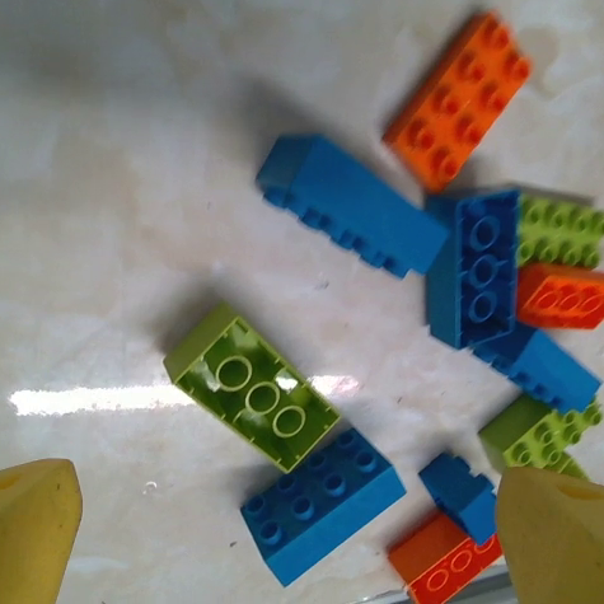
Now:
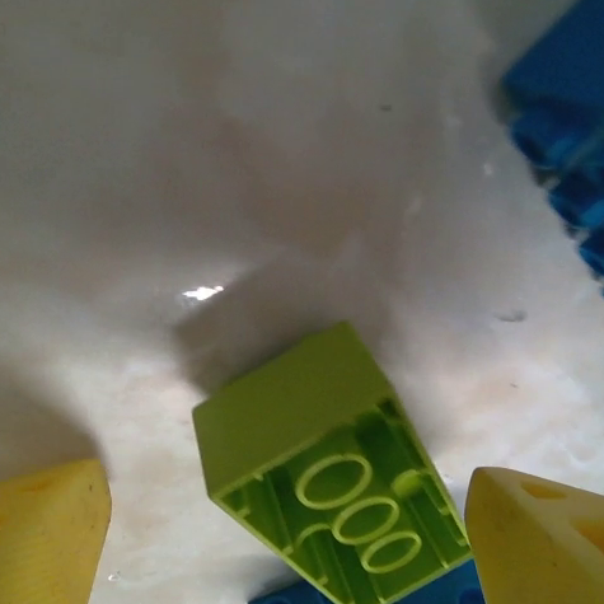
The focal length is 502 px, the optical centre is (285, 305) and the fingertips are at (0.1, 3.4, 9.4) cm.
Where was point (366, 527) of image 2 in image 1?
[266, 404]
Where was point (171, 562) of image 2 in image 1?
[180, 476]
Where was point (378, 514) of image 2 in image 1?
[269, 394]
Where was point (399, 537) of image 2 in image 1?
[287, 409]
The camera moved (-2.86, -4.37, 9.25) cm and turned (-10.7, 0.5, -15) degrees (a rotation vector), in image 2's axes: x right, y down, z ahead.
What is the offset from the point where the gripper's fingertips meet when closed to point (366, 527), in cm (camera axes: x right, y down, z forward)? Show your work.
Match in image 1: (266, 404)
Lens distortion: small
Without the rotation = (266, 404) rotated by (10.7, -0.5, 15) degrees = (250, 301)
Shift in y = 301 - 527 = -226 px
Pixels from centre = 301 - 305 = -4 px
Depth = (focal length * move down - pixels from centre * move ahead) / shift = (502 * (-4.37) - (-4) * 9.25) / (-226) = (-2193.74 - (-37)) / (-226) = -2156.74 / (-226) = 9.5 cm
Right of the camera = (x - centre x) * depth / focal length = (366 - 285) * 9.5 / 502 = 1.5 cm
Down from the camera = (y - centre y) * depth / focal length = (527 - 305) * 9.5 / 502 = 4.2 cm
From the fingertips = (right, down, depth) - fingertips = (1.5, 4.2, 9.5) - (0.1, 3.4, 9.4) = (1.4, 0.8, 0.1) cm
If I closed now, would that point be between the fingertips? yes
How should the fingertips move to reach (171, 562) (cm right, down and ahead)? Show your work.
Match in image 1: (180, 476)
Lens distortion: small
Without the rotation = (180, 476) rotated by (10.7, -0.5, 15) degrees = (152, 346)
Shift in y = 346 - 562 = -216 px
Pixels from centre = 346 - 305 = 41 px
Depth = (focal length * move down - pixels from centre * move ahead) / shift = (502 * (-4.37) - 41 * 9.25) / (-216) = (-2193.74 - 379.25) / (-216) = -2572.99 / (-216) = 11.9 cm
Right of the camera = (x - centre x) * depth / focal length = (171 - 285) * 11.9 / 502 = -2.7 cm
Down from the camera = (y - centre y) * depth / focal length = (562 - 305) * 11.9 / 502 = 6.1 cm
From the fingertips = (right, down, depth) - fingertips = (-2.7, 6.1, 11.9) - (0.1, 3.4, 9.4) = (-2.8, 2.7, 2.5) cm
If I closed now, would that point be between the fingertips? no
